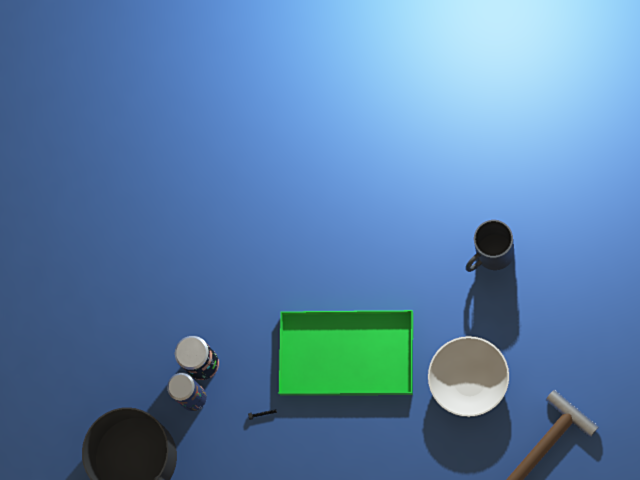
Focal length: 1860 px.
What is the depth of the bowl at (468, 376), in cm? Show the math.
Physical size ≈ 15.4 cm
Endpoints: (428, 376), (508, 376)
Size in pixels = 508 − 428 = 80 px
Distance = focal length × physical size ÷ size in pixels = 1860 × 15.4 ÷ 80 = 358.1 cm
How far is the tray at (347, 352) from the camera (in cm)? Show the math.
Physical size ≈ 26.1 cm
Endpoints: (280, 353), (412, 352)
Size in pixels = √((412 − 280)² + (353 − 352)²) = 132 px
Distance = focal length × physical size ÷ size in pixels = 1860 × 26.1 ÷ 132 = 367.8 cm
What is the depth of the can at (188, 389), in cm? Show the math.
Physical size ≈ 5.1 cm
Endpoints: (177, 401), (196, 382)
Size in pixels = √((196 − 177)² + (401 − 382)²) = 27 px
Distance = focal length × physical size ÷ size in pixels = 1860 × 5.1 ÷ 27 = 351.3 cm
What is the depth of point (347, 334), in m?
3.66
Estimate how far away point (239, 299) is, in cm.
370.7
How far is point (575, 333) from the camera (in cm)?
360.4
